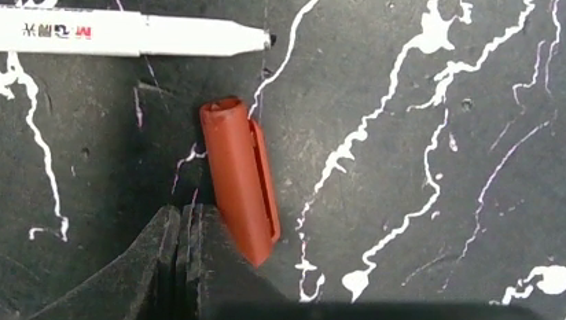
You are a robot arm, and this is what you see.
Input: What distance separates the point at (562, 201) from the point at (260, 80) (mm)? A rough figure will do.
Output: ~88 mm
Input: Tell me how far into the scene the point at (427, 264) sits, measured from the camera. [mm] A rough figure will do.
Output: ~169 mm
Input: How far does the camera sit from the point at (177, 170) (mm)? A rough figure will do.
Output: ~149 mm
Input: Let me know the depth of the point at (106, 147). [mm] A rough figure will do.
Output: ~145 mm
Input: What's the depth to the point at (340, 61) (mm)? A rough figure will do.
Output: ~145 mm
Input: What is the depth value of the point at (260, 80) (mm)? A rough figure will do.
Output: ~144 mm
